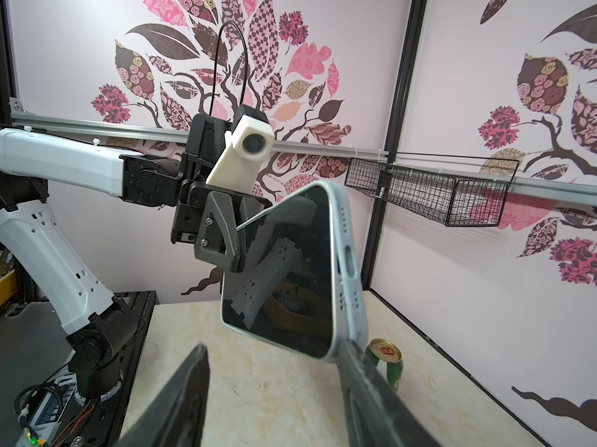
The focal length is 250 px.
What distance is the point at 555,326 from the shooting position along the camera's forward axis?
21.03 inches

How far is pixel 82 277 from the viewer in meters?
0.37

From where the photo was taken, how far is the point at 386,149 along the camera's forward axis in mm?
872

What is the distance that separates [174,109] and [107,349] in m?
0.53

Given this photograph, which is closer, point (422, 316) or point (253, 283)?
point (253, 283)

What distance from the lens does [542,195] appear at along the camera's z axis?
52.0cm

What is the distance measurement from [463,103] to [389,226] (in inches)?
15.71

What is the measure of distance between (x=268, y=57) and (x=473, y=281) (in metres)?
0.76

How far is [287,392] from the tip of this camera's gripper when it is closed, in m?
0.48

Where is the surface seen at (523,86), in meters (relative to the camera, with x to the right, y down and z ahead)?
(0.464, -0.267, 0.560)

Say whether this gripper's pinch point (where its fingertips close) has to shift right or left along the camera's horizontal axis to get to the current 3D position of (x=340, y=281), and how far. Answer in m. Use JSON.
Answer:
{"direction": "right", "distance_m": 0.025}

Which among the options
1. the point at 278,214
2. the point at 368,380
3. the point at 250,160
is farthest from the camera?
the point at 250,160

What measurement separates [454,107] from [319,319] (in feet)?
2.56

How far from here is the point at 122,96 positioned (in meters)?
0.57

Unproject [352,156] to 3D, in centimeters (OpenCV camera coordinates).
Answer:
(16.7, -20.2, 81.9)

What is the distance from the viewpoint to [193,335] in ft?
1.94

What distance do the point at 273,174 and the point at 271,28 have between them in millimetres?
366

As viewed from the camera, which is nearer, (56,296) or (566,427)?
(56,296)

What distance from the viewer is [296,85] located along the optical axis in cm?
72.6

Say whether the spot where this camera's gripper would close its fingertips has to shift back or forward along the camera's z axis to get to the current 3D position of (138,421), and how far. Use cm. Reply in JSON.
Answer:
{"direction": "back", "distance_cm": 3.7}

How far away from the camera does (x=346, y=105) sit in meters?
0.80

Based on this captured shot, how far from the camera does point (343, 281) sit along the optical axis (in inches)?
3.97

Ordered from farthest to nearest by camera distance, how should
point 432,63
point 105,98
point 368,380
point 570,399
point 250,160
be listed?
point 432,63 → point 105,98 → point 570,399 → point 250,160 → point 368,380

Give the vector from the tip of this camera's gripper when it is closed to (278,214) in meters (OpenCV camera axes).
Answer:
(-0.003, -0.053, 0.051)

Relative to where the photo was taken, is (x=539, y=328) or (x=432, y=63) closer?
(x=539, y=328)

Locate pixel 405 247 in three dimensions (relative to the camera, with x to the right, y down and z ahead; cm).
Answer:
(34.1, 7.2, 85.7)

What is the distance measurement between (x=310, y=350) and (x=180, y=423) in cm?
5.6
